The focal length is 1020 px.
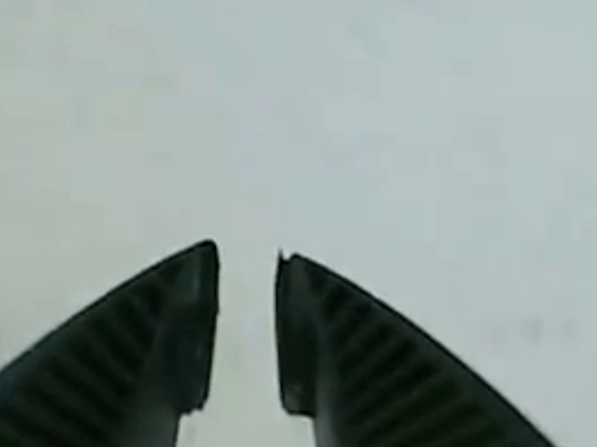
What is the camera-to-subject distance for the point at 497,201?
0.692ft

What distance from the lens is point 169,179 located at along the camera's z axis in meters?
0.189

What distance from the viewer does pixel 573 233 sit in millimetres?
215

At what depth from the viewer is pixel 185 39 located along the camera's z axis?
0.198 meters

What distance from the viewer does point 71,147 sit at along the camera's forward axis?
184 mm

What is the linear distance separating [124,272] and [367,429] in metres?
0.090

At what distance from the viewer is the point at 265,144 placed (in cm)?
19.7

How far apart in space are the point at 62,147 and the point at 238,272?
3.9 cm

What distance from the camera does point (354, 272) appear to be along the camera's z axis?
196 millimetres

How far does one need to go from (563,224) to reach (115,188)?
9.4 cm

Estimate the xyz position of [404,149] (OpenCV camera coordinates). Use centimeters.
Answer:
(2.1, -1.5, 20.7)

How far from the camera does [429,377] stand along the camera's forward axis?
4.18 inches

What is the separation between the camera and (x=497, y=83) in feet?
0.721

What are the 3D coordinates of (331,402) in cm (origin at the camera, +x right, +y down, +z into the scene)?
(0.3, 1.8, 10.7)

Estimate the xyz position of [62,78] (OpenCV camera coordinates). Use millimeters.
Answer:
(-43, -26, 187)

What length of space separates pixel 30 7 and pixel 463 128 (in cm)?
9.0

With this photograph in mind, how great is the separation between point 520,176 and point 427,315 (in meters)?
0.039
